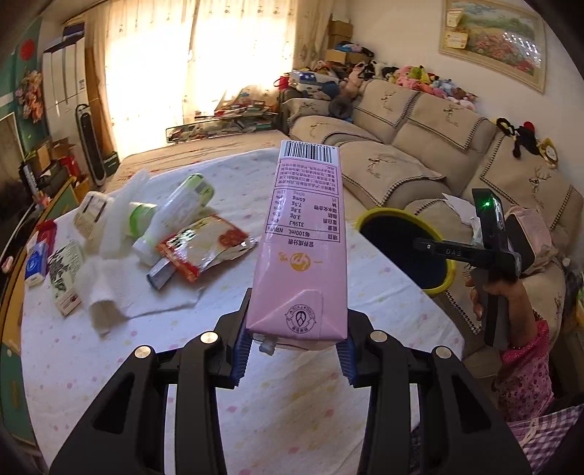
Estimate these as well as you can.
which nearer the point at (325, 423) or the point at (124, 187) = the point at (325, 423)
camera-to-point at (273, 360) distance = 20 cm
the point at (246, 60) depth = 199 cm
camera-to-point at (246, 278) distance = 27 cm
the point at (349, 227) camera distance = 36 cm
